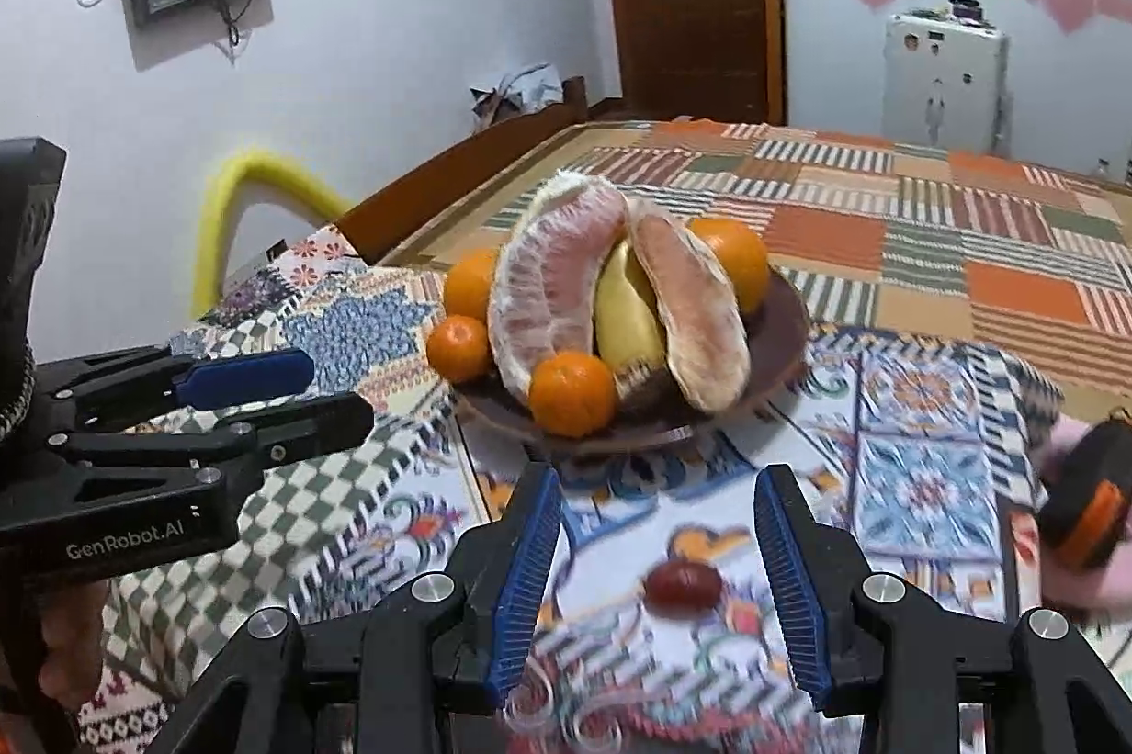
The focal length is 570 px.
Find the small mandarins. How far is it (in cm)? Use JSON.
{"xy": [573, 392], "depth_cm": 22.8}
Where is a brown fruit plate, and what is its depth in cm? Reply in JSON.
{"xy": [785, 323], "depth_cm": 29.7}
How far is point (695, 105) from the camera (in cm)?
269.7
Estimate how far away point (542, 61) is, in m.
2.25
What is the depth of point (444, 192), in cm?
100.2
